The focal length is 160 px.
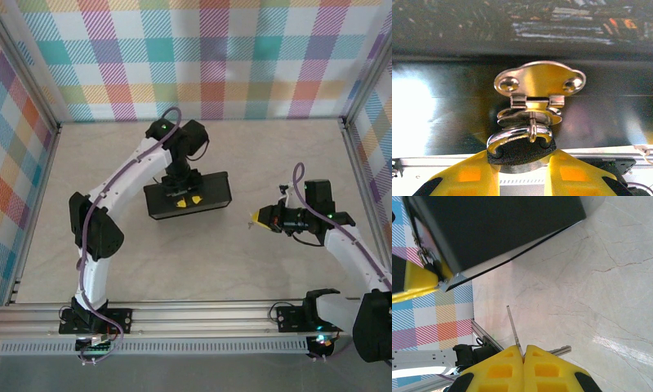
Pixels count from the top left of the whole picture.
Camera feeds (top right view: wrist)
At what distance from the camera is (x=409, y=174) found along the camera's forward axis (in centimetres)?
35.6

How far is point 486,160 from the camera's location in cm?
7.8

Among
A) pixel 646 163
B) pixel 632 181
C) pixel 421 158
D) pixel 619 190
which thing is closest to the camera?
pixel 619 190

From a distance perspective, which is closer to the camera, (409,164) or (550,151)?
(550,151)

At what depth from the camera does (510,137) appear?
0.06m

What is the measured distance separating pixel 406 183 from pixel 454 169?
428 mm

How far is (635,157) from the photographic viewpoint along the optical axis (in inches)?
18.54

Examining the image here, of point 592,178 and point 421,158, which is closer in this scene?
point 592,178

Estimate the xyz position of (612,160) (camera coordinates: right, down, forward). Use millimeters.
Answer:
(260, 175, 447)

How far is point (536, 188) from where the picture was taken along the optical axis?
481 mm

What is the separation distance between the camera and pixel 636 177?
1.797ft

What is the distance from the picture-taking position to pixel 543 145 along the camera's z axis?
0.07 m

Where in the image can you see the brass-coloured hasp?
(538, 83)

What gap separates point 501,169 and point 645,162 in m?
0.61

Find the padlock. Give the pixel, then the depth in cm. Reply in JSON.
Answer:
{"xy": [520, 152], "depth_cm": 7.1}

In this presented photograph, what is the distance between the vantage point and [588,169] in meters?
0.07

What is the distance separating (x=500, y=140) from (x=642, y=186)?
76.3cm

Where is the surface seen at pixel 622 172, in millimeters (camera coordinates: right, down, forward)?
(314, 224, 483)

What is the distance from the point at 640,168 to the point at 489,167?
2.069 feet
